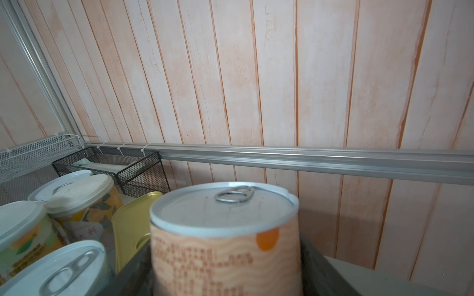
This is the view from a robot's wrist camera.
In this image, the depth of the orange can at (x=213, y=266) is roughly 0.053 m.
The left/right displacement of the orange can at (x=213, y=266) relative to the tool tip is 0.003 m left.
